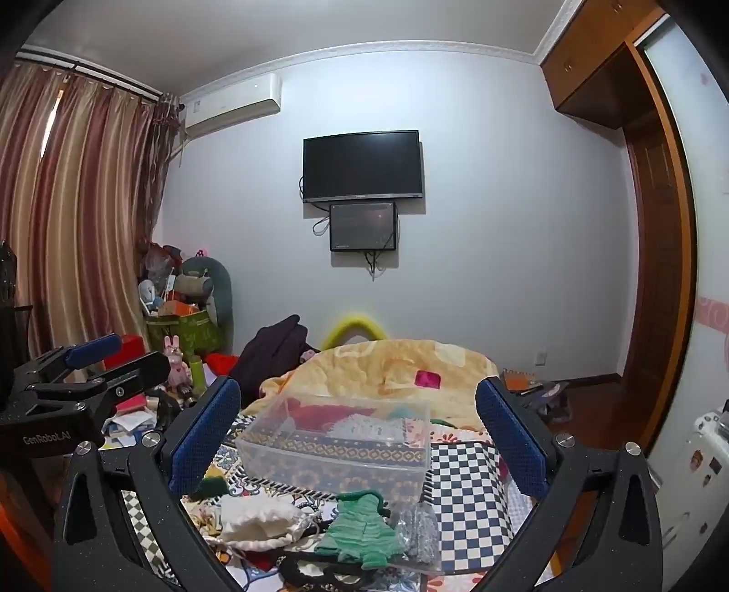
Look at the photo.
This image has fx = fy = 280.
Measured from the camera, the surface at (339, 317) is 5.9 feet away.
The surface at (126, 260) is at a depth of 4.8 feet.
Comparing the surface at (305, 235) with the surface at (160, 438), the nearer to the camera is the surface at (160, 438).
The z-distance from the camera to the surface at (502, 275) is 5.2 feet.
The estimated distance from the surface at (160, 438) to the surface at (305, 235) is 5.8 feet.
Of the surface at (395, 211) and the surface at (251, 228), nearest the camera position is the surface at (395, 211).
